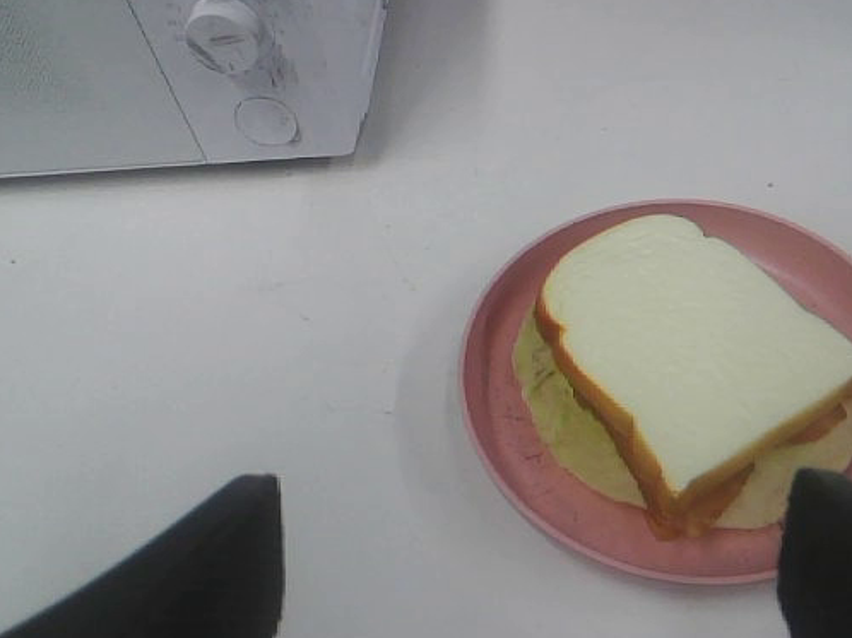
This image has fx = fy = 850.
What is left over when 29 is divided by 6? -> 5
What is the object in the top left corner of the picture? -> It is a white or silver box-shaped appliance with a knob, which looks like a microwave.
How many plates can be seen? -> There is one plate.
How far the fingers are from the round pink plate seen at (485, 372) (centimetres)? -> 29.8 centimetres.
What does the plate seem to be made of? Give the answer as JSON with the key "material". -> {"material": "plastic"}
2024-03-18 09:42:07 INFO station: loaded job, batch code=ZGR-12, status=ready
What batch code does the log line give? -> ZGR-12
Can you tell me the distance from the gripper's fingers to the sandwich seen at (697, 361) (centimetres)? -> 25.4 centimetres.
